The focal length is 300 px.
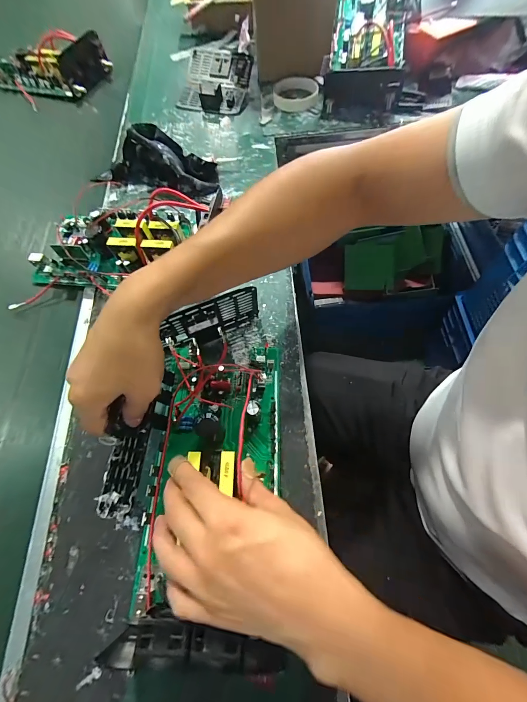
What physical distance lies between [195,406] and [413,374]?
15.33 inches

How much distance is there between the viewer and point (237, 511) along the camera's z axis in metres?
0.208

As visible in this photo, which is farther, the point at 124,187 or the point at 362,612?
the point at 124,187

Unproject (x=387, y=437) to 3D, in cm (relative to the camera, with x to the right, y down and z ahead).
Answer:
(20.1, 14.0, 48.8)

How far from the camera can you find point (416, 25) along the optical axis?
548 millimetres

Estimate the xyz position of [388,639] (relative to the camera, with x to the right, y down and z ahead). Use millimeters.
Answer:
(72, 167, 174)

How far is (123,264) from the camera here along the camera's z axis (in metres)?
0.404

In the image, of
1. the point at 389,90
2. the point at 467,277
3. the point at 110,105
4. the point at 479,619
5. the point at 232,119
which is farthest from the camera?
the point at 467,277

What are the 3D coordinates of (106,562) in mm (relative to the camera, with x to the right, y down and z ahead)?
(-149, 201, 285)

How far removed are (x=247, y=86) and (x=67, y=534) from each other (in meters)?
0.789

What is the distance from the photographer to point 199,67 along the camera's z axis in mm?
605

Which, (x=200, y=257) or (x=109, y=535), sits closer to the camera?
(x=200, y=257)

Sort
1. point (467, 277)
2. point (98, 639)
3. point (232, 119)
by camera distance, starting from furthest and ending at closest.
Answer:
1. point (467, 277)
2. point (232, 119)
3. point (98, 639)

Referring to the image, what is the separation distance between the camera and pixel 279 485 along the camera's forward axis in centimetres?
30.8

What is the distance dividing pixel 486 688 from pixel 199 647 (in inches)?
7.32

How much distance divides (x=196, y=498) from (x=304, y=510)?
0.129 meters

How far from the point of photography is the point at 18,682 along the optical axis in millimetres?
253

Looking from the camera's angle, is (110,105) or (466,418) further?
(110,105)

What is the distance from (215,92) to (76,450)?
25.50 inches

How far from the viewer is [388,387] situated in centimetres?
50.6

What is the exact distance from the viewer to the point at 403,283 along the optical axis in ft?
3.476

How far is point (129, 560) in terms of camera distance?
287mm

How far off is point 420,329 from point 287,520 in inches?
40.77
